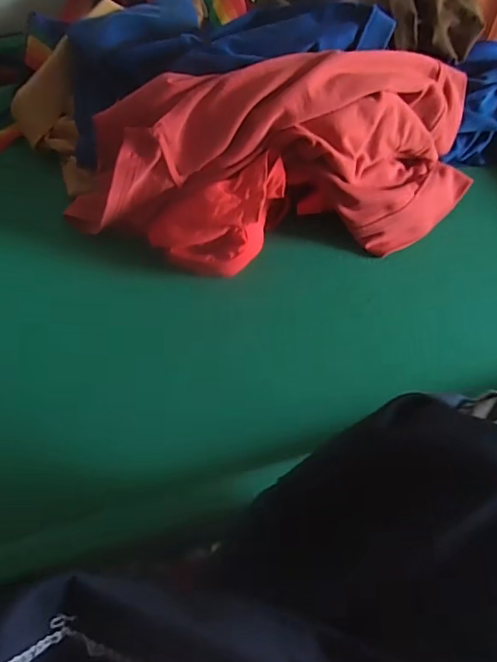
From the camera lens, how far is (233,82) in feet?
1.40

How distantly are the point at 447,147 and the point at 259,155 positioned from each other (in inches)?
8.06

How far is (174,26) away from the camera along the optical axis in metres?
0.53

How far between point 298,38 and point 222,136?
12.4cm

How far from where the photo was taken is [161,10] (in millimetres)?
531

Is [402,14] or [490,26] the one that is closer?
[402,14]

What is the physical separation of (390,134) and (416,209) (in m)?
0.07

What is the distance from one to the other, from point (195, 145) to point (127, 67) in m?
0.14

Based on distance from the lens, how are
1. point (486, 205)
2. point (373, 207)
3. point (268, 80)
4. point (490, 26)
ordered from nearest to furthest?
point (268, 80)
point (373, 207)
point (486, 205)
point (490, 26)

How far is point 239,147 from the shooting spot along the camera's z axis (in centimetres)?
44.7

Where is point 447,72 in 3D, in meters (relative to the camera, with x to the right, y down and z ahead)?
(0.191, -0.249, 0.500)

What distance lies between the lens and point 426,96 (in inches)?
18.88

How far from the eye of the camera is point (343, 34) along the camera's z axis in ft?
1.57

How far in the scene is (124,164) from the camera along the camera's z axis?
43.9 centimetres

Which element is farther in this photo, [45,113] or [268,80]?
[45,113]

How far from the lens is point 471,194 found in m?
0.53

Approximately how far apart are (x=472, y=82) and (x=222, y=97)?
263mm

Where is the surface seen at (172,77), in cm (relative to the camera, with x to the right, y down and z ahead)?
(-6.4, -21.1, 43.3)

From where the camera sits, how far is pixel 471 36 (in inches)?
19.97

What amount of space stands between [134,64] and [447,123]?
310 mm

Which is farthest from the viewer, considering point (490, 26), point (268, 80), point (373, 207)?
point (490, 26)

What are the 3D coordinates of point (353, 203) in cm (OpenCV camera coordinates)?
(9.4, -11.4, 46.5)

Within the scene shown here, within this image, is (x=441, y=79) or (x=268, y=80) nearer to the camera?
(x=268, y=80)
